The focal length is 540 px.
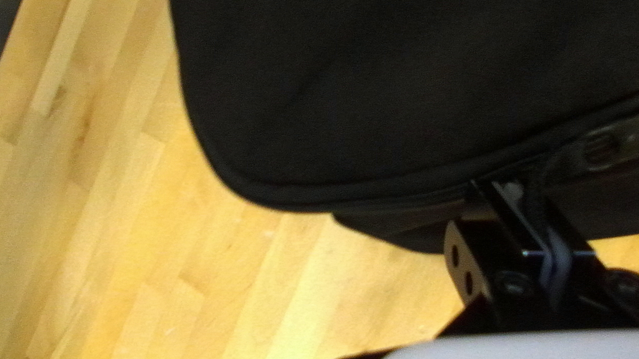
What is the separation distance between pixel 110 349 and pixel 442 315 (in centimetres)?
24.1

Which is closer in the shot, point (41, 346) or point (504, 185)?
point (504, 185)

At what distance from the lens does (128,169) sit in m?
0.40

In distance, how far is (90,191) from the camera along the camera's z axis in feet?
1.35

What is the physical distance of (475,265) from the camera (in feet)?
0.43

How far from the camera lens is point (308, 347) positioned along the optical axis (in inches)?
12.12

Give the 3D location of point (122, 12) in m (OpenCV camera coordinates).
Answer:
(-0.158, -0.134, 0.425)

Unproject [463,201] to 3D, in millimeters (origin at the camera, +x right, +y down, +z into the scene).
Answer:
(42, 6, 161)

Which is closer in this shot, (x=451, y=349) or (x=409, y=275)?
(x=451, y=349)

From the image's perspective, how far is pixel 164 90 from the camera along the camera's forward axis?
39.1 cm

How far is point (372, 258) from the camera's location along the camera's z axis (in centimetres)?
29.8

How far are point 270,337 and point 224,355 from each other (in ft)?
0.12

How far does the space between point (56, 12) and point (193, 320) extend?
30.7cm

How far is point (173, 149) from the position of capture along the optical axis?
0.38m

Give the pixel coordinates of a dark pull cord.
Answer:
(536, 182)

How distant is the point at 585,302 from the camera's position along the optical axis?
12.1 centimetres

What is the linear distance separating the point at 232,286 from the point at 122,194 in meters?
0.12

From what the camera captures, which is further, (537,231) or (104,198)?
(104,198)
